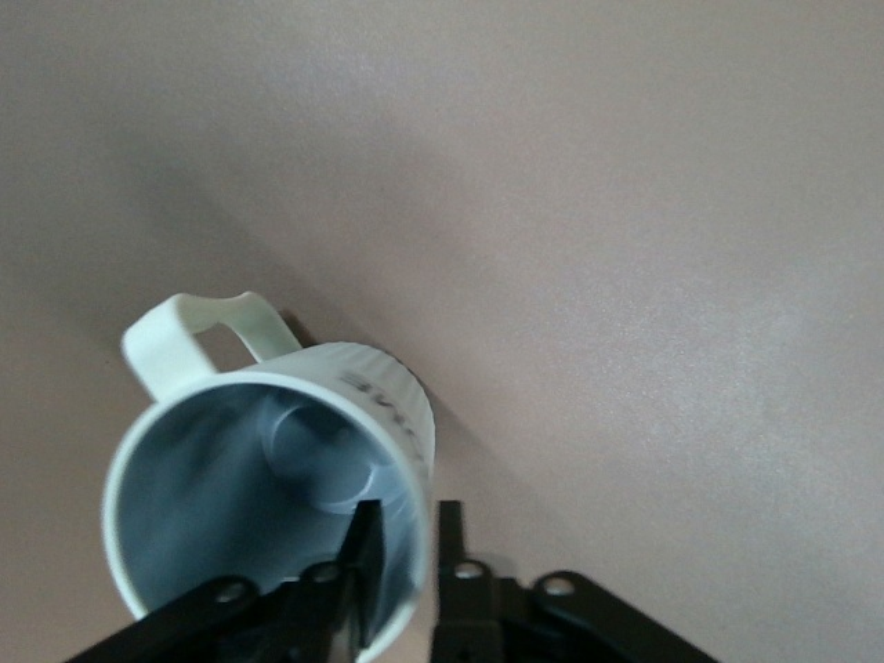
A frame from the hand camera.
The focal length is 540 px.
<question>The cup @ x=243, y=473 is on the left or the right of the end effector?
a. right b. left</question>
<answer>b</answer>
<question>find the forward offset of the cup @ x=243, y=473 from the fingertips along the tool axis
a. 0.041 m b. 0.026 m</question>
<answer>a</answer>
